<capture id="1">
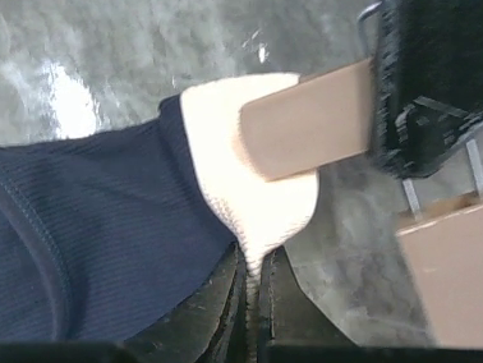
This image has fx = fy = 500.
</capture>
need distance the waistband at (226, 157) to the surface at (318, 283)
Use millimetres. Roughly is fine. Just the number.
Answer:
71
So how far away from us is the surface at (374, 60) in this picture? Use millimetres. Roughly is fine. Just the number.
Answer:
107
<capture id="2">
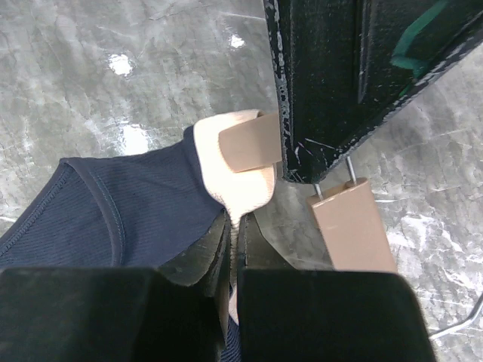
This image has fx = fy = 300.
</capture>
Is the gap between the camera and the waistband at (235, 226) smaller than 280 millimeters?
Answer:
Yes
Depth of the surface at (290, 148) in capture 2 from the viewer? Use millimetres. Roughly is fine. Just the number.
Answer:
101
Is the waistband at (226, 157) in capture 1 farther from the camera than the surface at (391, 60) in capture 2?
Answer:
Yes
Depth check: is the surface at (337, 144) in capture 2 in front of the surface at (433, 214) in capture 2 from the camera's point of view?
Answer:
Yes
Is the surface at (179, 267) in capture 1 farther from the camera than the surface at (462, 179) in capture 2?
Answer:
No
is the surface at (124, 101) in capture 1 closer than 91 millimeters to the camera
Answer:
No
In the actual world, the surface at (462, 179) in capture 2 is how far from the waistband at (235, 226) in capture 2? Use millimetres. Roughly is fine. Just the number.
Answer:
174
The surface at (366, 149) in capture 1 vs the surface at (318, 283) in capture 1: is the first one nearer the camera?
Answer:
Yes
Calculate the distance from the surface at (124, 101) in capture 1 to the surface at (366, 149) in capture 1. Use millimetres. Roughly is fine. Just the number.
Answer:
99
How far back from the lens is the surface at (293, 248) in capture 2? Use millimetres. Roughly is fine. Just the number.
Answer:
190
